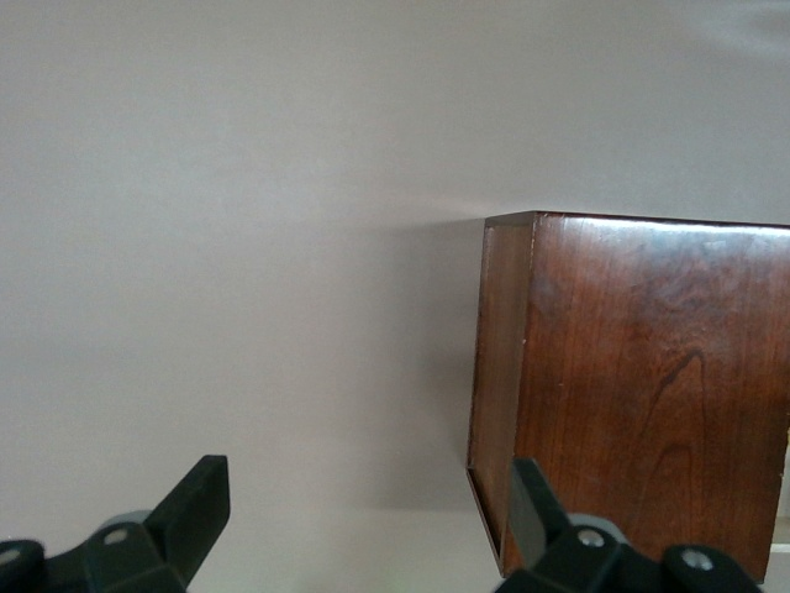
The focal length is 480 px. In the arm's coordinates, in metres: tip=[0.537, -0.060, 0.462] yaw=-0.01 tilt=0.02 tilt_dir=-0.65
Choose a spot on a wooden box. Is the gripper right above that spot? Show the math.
Wooden box: at (642, 383)
Where the gripper would land: (384, 313)
Error right in the picture ≈ 0.234 m
Error up in the picture ≈ -0.042 m
Picture right, in the arm's axes = (cos(yaw), sin(yaw)) = (cos(-0.01), sin(-0.01)) = (1.000, -0.010)
Picture up, in the arm's axes = (-sin(yaw), cos(yaw)) = (0.010, 1.000)
Move = error right · picture right + error up · picture up = 0.234 · (1.000, -0.010) + (-0.042) · (0.010, 1.000) = (0.234, -0.044) m
Goal = tip + move = (0.537, -0.060) + (0.234, -0.044) = (0.771, -0.104) m
Distance to move = √(0.234² + (-0.044)²) = 0.238 m
Lined up (within 0.02 m)? 0.238 ≥ 0.02, so no
